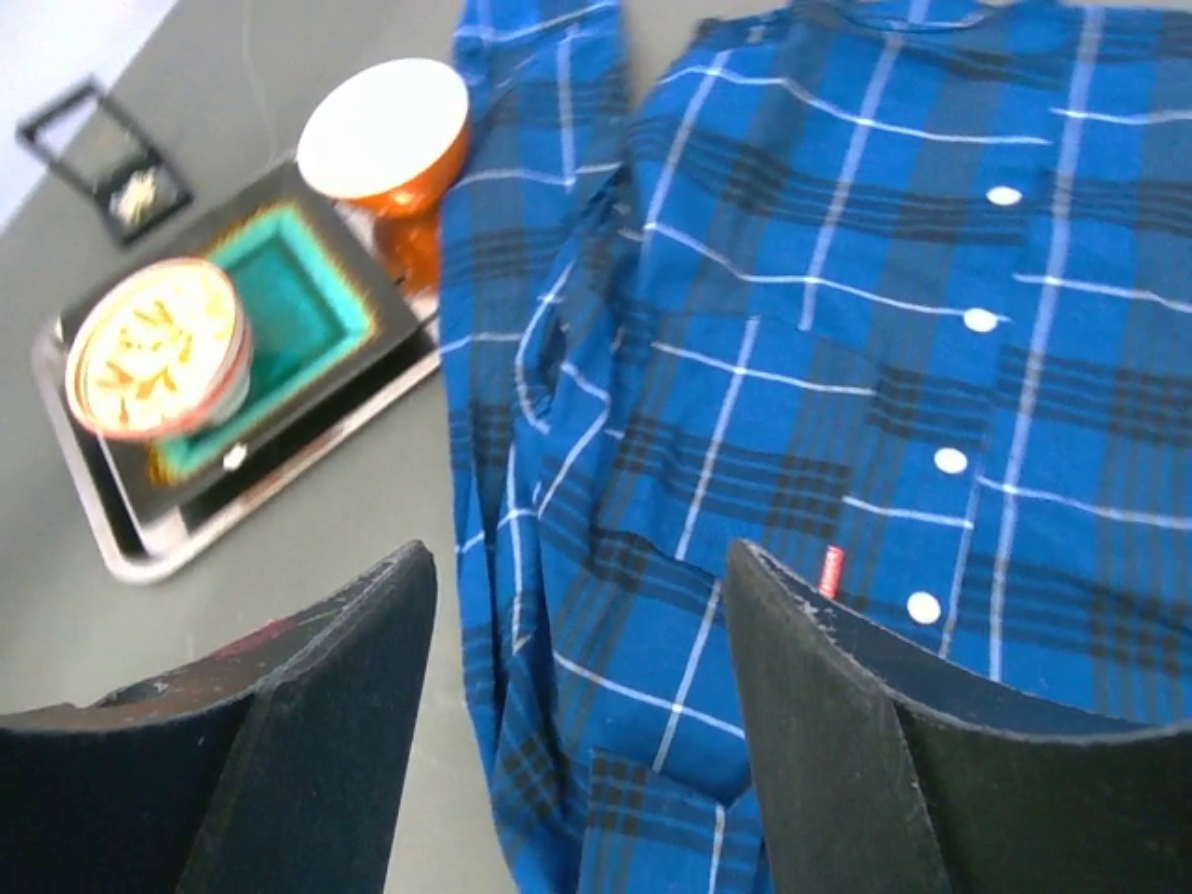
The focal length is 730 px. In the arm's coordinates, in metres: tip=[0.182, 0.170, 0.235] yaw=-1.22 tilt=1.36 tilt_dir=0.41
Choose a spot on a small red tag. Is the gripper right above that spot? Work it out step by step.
Small red tag: pixel (833, 563)
Where the gripper would land: (690, 703)
Gap right in the picture ~ 0.071 m
Gap up in the picture ~ 0.064 m
Picture right, in the arm's axes = (cos(yaw), sin(yaw)) = (cos(-1.22), sin(-1.22)) = (0.344, -0.939)
Picture up, in the arm's axes = (-sin(yaw), cos(yaw)) = (0.939, 0.344)
Move = gap right * picture right + gap up * picture up = 0.071 * (0.344, -0.939) + 0.064 * (0.939, 0.344) = (0.085, -0.045) m
New position = tip + move = (0.182, 0.170) + (0.085, -0.045) = (0.267, 0.125) m
Distance to move = sqrt(0.085**2 + (-0.045)**2) = 0.096 m
Lined up (within 0.02 m)? 0.096 >= 0.02, so no
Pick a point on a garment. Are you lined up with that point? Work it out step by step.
Garment: pixel (846, 302)
Where the gripper would land: (690, 703)
Gap right in the picture ~ 0.099 m
Gap up in the picture ~ 0.214 m
Picture right, in the arm's axes = (cos(yaw), sin(yaw)) = (cos(-1.22), sin(-1.22)) = (0.344, -0.939)
Picture up, in the arm's axes = (-sin(yaw), cos(yaw)) = (0.939, 0.344)
Move = gap right * picture right + gap up * picture up = 0.099 * (0.344, -0.939) + 0.214 * (0.939, 0.344) = (0.235, -0.019) m
New position = tip + move = (0.182, 0.170) + (0.235, -0.019) = (0.417, 0.151) m
Distance to move = sqrt(0.235**2 + (-0.019)**2) = 0.236 m
Lined up (within 0.02 m)? 0.236 >= 0.02, so no
